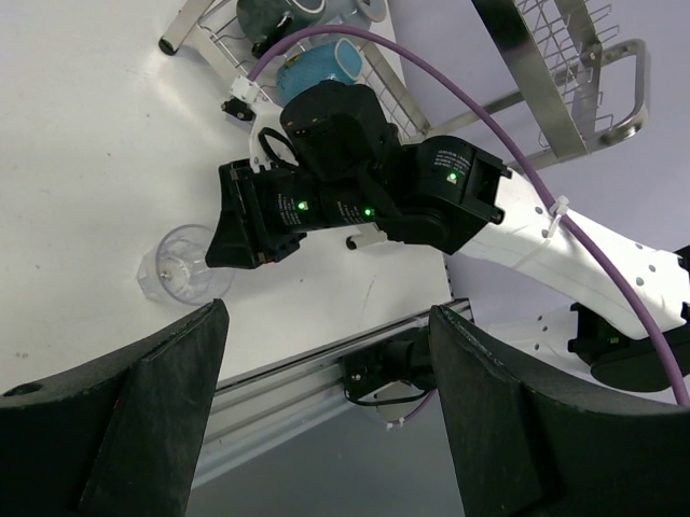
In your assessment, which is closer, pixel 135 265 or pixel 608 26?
pixel 135 265

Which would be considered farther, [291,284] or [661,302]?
[291,284]

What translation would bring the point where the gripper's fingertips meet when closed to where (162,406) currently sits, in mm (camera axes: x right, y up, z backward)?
(-37, -16, 51)

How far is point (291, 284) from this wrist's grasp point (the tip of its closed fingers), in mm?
465

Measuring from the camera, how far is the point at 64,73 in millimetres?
450

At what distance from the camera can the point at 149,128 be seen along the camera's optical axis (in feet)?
1.653

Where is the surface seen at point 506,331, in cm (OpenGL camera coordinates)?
(19.1, -8.2, -49.4)

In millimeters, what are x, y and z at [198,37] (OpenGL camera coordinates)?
(-174, 270, -502)

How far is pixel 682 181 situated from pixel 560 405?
0.758m

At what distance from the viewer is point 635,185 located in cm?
67.2

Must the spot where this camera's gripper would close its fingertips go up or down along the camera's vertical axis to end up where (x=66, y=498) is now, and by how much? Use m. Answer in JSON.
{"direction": "down", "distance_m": 0.021}

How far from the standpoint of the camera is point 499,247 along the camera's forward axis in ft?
1.063

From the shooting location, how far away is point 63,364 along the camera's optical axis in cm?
40.9

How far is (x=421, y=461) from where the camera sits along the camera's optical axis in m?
0.731

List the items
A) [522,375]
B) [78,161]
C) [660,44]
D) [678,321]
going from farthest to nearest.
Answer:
[660,44] → [78,161] → [678,321] → [522,375]

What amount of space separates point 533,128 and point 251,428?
2.273ft

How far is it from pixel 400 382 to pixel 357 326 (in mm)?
130

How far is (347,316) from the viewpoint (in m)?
0.674

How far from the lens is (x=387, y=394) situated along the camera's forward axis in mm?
697

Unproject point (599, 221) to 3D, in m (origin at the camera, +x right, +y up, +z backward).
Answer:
(0.439, 0.068, -0.716)

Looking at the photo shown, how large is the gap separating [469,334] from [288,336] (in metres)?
0.499

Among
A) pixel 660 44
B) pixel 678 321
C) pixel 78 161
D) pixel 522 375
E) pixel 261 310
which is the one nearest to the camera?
pixel 522 375

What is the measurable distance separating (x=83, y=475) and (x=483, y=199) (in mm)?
298

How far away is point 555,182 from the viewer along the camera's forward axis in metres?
0.757

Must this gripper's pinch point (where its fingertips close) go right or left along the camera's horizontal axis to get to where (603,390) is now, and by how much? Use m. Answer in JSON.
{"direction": "right", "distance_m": 0.053}

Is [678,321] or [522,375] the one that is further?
[678,321]

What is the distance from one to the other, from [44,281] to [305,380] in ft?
1.112
